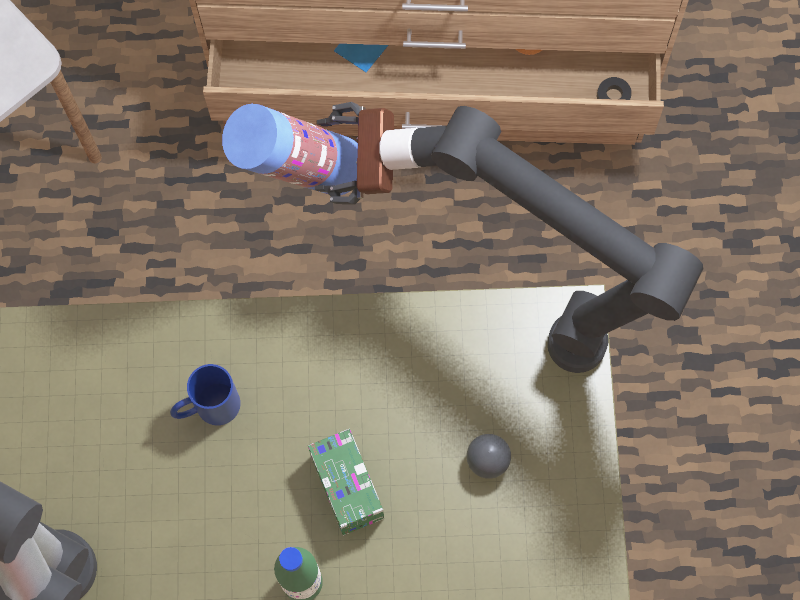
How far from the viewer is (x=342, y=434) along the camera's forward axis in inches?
92.62

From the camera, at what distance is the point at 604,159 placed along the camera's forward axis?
3.468 metres

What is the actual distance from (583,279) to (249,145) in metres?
1.393

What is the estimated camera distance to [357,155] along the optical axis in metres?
2.214

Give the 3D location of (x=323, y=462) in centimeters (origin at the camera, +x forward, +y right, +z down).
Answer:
(234.0, -11.2, 23.8)

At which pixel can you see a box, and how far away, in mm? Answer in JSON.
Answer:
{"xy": [346, 482], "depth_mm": 2331}

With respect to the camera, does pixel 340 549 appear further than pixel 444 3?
No

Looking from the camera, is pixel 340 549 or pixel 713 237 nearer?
pixel 340 549

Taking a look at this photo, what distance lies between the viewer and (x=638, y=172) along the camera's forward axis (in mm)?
3458

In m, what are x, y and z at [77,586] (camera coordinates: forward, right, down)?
(2.073, -0.418, 0.371)

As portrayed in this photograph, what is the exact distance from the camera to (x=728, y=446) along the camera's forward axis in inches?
128.79

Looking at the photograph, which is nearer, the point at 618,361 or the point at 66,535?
the point at 66,535

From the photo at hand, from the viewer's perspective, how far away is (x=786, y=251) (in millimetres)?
3399

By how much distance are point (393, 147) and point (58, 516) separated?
30.09 inches

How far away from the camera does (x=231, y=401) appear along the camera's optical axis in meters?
2.364

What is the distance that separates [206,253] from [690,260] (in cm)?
158.7

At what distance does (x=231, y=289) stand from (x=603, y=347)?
1.168 metres

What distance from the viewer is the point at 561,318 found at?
2355 mm

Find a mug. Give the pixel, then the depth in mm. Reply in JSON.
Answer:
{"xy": [210, 396], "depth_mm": 2446}
